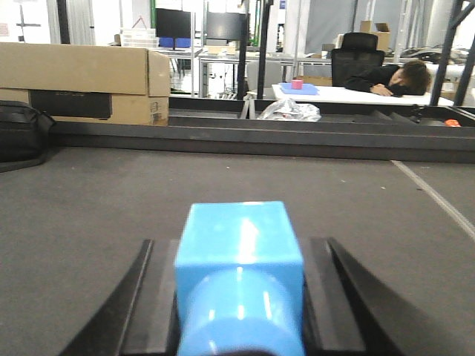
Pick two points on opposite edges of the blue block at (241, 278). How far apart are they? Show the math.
Real size ≈ 3.0 cm
Edges: (176, 279), (303, 278)
Size in the image = √((303 - 176)² + (279 - 278)²) = 127 px
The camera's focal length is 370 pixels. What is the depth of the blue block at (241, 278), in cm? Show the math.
Depth = focal length × real size / size in the image = 370 × 3.0 / 127 = 8.7 cm
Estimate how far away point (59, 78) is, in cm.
102.7
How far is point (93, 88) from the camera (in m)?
1.033
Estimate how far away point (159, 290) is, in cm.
8.9
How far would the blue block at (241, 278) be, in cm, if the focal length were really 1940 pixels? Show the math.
Depth = focal length × real size / size in the image = 1940 × 3.0 / 127 = 45.8 cm
